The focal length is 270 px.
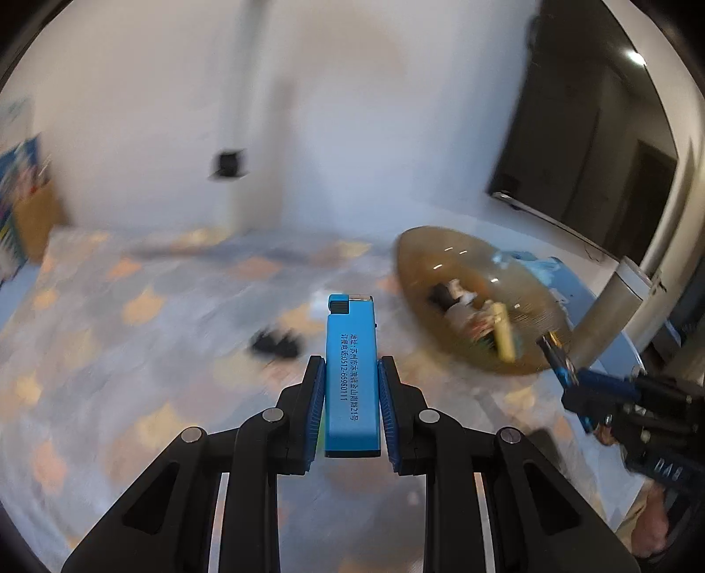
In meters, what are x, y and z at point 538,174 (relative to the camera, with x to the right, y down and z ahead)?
(0.278, -0.176, 0.298)

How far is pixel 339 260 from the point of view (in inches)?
14.32

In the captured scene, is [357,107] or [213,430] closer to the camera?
[213,430]

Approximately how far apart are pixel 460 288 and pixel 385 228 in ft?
0.523

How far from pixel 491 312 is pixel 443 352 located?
75mm

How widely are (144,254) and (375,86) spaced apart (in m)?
0.377

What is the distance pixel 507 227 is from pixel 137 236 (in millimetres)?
648

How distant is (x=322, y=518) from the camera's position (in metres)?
0.142

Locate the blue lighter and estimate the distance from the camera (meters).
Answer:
[352,374], 0.114 meters

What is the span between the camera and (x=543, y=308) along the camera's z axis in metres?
0.334

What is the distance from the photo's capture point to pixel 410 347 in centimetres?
29.0

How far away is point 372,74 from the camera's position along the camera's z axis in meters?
0.274

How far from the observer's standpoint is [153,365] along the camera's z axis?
194 mm

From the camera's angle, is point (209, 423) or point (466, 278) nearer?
point (209, 423)

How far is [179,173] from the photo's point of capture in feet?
1.012

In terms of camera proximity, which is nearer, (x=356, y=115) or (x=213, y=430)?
(x=213, y=430)

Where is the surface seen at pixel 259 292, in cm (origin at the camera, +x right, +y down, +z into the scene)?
(-9.7, -0.3, 28.1)

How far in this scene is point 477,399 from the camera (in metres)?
0.247
